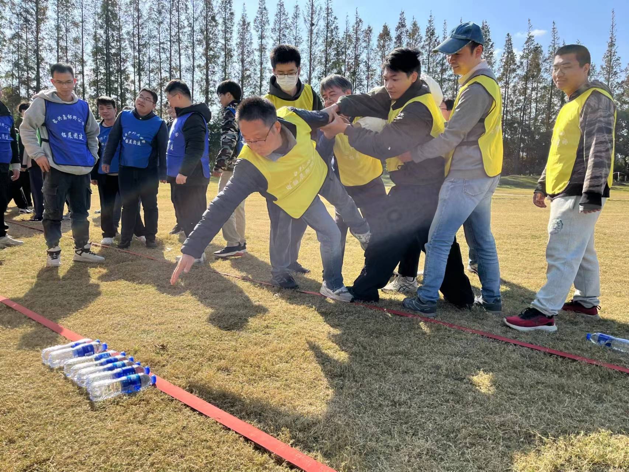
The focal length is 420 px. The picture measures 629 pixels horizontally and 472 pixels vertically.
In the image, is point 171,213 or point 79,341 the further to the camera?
point 171,213

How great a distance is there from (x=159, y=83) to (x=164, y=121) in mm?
35886

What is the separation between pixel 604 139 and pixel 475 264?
229 centimetres

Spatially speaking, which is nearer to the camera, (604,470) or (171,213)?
(604,470)

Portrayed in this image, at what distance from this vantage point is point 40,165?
14.9 feet

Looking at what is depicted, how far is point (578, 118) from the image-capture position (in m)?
3.06

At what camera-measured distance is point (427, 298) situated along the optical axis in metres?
3.35

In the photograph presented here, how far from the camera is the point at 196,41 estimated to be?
37.2m

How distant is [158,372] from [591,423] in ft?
7.38

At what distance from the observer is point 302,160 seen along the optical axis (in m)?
3.24

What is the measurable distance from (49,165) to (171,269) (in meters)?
1.72

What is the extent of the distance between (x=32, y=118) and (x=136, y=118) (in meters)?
1.27

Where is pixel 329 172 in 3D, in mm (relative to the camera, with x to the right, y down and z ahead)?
(128, -558, 3709)

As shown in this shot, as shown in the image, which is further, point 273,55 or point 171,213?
point 171,213

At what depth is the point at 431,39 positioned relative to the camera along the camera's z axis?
1694 inches

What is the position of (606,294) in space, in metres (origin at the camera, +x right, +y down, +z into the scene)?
(2.85, 0.57, 4.12)

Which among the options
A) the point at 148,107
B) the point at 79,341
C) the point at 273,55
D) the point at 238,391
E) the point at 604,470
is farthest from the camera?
the point at 148,107

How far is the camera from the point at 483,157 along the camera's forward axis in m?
3.07

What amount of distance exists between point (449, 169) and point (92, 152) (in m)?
4.11

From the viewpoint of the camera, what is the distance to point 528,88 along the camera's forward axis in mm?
42375

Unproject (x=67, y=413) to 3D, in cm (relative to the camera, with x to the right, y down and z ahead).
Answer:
(-118, 85, 202)

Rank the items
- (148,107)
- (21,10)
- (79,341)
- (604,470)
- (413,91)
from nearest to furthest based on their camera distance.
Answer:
1. (604,470)
2. (79,341)
3. (413,91)
4. (148,107)
5. (21,10)

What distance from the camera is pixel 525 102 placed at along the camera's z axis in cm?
4259
